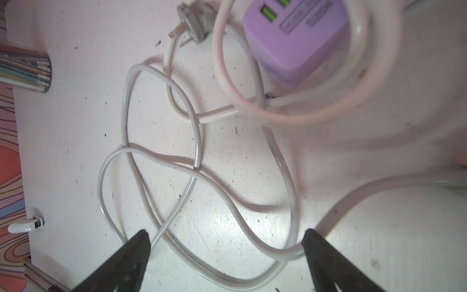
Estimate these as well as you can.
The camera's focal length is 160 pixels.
Give the pixel coordinates of a purple power strip. -> [295, 37]
